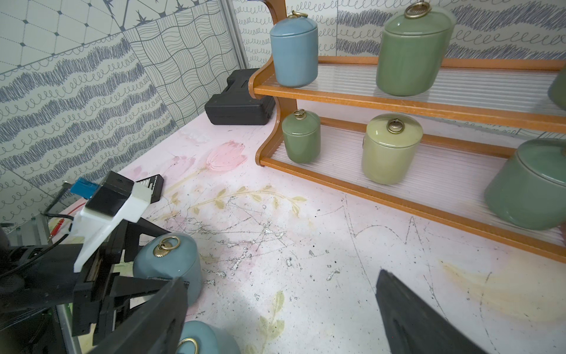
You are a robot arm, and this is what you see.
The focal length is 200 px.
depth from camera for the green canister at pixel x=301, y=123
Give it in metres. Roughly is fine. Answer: 0.37 metres
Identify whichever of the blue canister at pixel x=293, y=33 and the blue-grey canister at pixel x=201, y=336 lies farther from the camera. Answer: The blue canister
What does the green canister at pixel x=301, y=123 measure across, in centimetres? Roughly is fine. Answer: 7 centimetres
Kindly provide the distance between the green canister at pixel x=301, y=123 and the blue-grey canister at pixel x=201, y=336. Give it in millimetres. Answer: 315 millimetres
